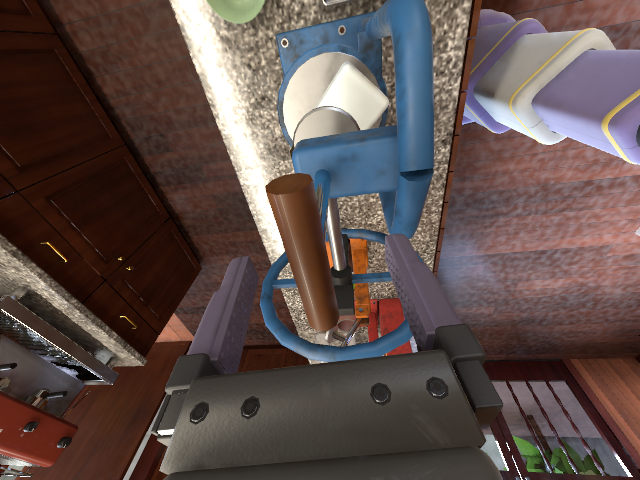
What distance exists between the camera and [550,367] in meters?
2.680

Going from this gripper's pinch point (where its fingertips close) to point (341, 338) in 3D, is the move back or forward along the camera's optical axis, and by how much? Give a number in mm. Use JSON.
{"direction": "forward", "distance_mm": 442}

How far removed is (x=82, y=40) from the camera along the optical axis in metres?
1.260

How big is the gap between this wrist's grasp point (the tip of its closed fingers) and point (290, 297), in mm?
893

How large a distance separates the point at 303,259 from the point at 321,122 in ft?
0.673

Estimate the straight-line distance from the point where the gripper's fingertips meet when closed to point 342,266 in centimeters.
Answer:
16.8

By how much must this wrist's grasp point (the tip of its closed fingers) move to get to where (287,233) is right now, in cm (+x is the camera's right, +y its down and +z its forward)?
(-1.3, -1.2, -2.6)

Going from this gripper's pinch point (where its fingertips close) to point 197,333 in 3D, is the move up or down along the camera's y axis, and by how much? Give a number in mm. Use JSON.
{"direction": "down", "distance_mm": 26}

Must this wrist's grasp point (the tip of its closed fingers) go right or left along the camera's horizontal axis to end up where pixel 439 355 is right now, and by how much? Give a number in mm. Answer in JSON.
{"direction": "right", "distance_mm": 31}

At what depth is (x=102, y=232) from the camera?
1.313 metres

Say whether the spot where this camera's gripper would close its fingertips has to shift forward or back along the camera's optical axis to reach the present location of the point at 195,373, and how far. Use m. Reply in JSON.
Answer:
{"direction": "back", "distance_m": 0.053}

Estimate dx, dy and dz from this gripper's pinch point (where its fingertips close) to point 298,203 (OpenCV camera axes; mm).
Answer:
(-8, -23, -35)

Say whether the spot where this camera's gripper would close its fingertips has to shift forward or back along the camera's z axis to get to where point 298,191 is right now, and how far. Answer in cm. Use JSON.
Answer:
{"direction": "back", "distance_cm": 3.7}

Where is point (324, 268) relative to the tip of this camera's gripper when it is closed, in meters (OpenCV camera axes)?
(0.003, 0.005, -0.010)

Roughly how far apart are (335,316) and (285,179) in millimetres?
84

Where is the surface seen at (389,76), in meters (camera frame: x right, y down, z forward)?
(0.147, -0.345, 0.521)

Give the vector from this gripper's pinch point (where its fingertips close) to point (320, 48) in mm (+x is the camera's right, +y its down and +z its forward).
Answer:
(2, -296, 240)

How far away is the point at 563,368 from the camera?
2652mm

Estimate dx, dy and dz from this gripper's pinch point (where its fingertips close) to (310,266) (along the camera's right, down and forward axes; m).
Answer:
(-0.004, 0.003, -0.016)
